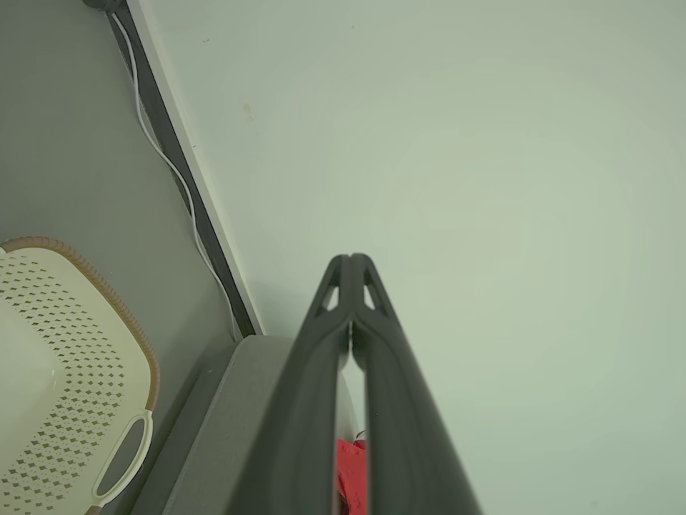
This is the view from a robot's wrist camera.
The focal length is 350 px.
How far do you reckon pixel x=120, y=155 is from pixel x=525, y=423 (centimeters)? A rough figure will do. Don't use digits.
One hundred fourteen centimetres
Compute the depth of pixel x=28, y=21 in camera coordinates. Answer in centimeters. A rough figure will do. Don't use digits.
Thirty-eight centimetres
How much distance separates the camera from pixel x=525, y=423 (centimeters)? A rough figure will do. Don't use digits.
Ninety-eight centimetres
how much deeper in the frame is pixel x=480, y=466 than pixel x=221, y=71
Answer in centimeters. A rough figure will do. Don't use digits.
Sixty-four centimetres
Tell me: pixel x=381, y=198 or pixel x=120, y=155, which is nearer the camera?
Pixel x=120, y=155
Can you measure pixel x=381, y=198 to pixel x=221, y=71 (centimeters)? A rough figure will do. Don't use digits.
Thirty-four centimetres
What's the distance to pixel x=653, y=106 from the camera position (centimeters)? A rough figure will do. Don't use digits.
Forty-seven centimetres
